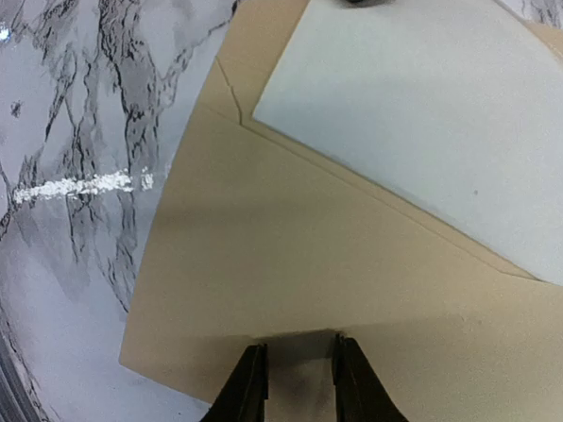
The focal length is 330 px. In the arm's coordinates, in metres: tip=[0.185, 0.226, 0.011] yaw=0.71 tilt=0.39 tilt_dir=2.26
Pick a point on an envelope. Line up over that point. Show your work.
Envelope: at (276, 247)
Spot straight below the gripper: (296, 356)
Offset right in the image ≈ -0.005 m
Offset up in the image ≈ 0.037 m
Image right, in the arm's axes = (cos(yaw), sin(yaw)) = (cos(0.71), sin(0.71)) = (0.758, 0.652)
Image up, in the arm's axes = (-sin(yaw), cos(yaw)) = (-0.652, 0.758)
Move = offset right · image right + offset up · image up = -0.005 · (0.758, 0.652) + 0.037 · (-0.652, 0.758) = (-0.028, 0.025) m
New position = tip + move = (0.185, 0.226) + (-0.028, 0.025) = (0.157, 0.251) m
Distance to move = √((-0.028)² + 0.025²) = 0.038 m
Lined up to begin with (within 0.02 m)? 0.038 ≥ 0.02, so no
